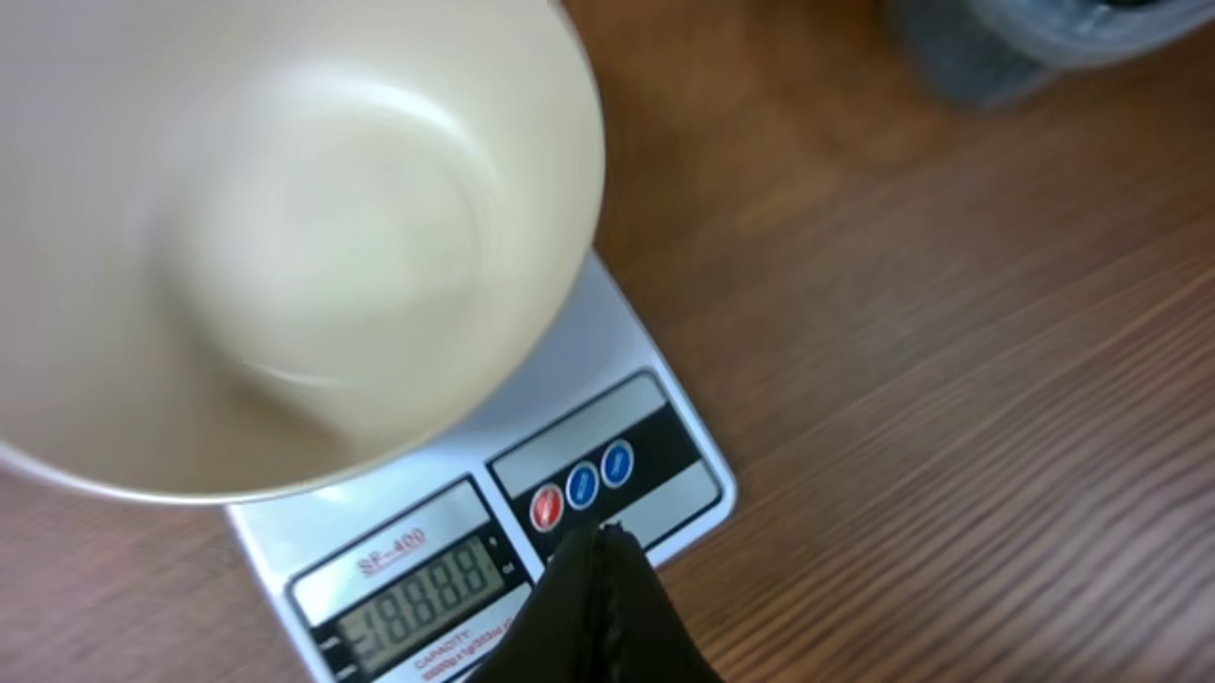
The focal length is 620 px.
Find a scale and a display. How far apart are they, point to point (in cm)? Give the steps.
Scale: pixel (399, 556), depth ≈ 20.2 cm
Display: pixel (445, 587), depth ≈ 20.3 cm
Difference across the image ≈ 1.8 cm
Depth difference = 20.3 - 20.2 = 0.1 cm
Total distance = sqrt(difference across the image^2 + depth difference^2) = sqrt(1.8^2 + 0.1^2) = 1.8 cm
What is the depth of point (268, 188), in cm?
20.7
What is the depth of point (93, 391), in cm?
15.5
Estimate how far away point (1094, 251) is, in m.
0.285
